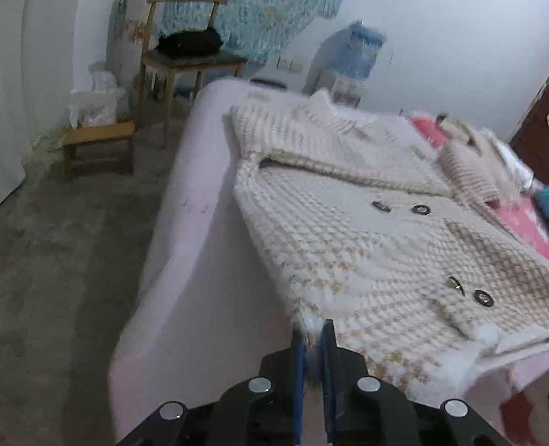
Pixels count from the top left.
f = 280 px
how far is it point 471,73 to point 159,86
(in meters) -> 2.304
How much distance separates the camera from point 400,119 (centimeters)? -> 76.6
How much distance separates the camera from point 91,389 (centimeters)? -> 49.9
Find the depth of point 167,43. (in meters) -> 1.019
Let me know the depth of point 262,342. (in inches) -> 9.2
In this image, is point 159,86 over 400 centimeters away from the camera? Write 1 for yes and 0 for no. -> 0
